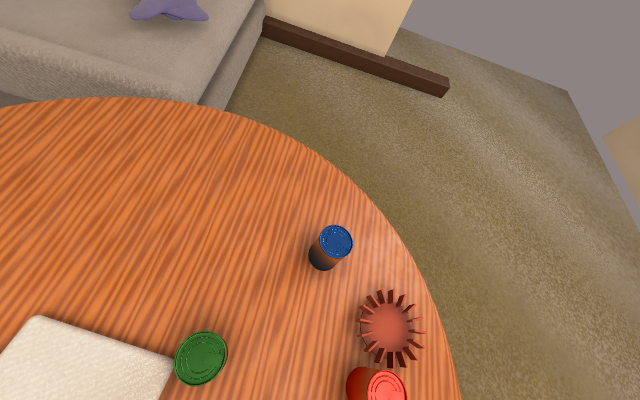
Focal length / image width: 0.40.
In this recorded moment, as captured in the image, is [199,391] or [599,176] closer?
[199,391]

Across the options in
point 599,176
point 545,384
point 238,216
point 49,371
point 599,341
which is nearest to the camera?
point 49,371

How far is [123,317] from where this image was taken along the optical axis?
0.416 meters

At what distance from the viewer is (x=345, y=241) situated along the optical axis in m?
0.477

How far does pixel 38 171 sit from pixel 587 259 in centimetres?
275.7

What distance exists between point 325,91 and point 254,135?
1494 millimetres

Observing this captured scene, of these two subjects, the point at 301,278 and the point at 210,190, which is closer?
the point at 301,278

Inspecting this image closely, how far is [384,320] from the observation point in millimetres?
513

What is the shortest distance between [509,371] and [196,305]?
1602mm

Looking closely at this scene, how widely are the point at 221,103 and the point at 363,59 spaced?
1225 millimetres

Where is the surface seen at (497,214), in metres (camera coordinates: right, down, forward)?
(1.209, 0.099, 1.839)

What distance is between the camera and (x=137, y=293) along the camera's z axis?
0.435 m

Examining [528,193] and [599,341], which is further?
[528,193]

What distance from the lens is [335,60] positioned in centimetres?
216.5

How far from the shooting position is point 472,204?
182.2 cm

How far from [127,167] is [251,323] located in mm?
384

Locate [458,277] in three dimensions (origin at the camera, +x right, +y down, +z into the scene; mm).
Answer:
(781, 437, 1521)

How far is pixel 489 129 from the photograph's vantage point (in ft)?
7.533

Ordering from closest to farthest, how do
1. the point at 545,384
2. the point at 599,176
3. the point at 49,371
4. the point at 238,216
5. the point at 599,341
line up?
the point at 49,371 → the point at 238,216 → the point at 545,384 → the point at 599,341 → the point at 599,176

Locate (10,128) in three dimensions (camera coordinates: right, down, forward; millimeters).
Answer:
(-580, -134, 506)

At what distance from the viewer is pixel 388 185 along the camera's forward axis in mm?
1709

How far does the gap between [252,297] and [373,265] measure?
25.0 centimetres

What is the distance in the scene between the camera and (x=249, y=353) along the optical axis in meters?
0.436
